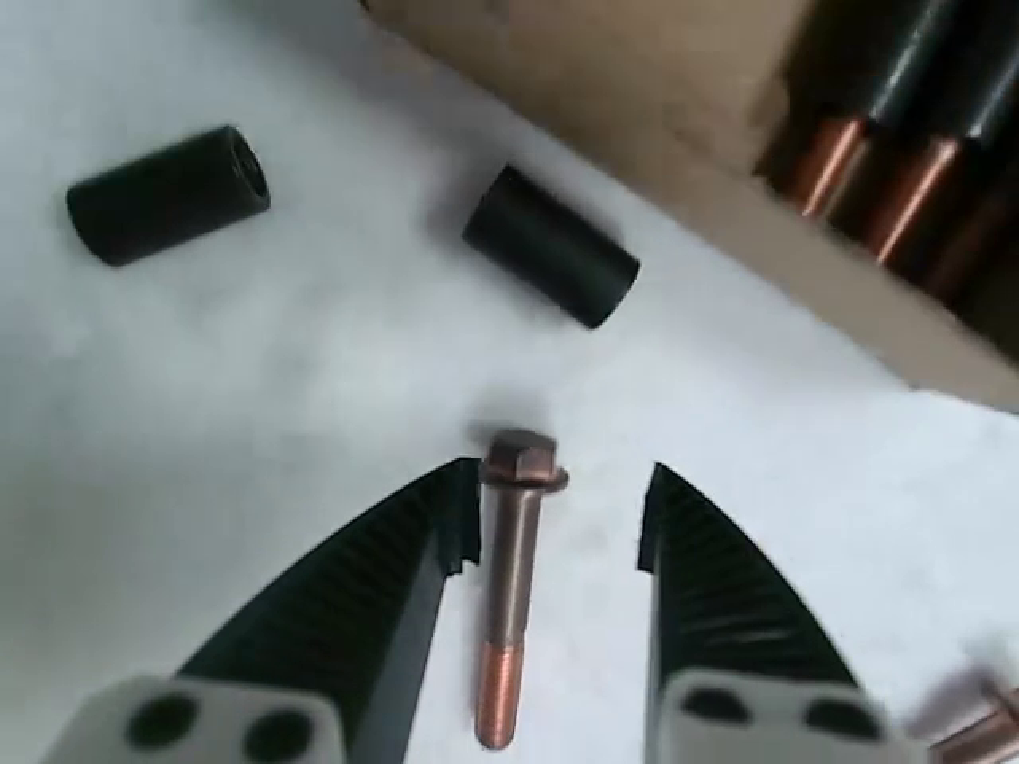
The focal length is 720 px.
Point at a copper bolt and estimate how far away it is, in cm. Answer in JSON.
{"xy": [513, 588], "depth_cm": 15.9}
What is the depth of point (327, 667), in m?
0.082
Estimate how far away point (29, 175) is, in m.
0.149
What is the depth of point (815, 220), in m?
0.149
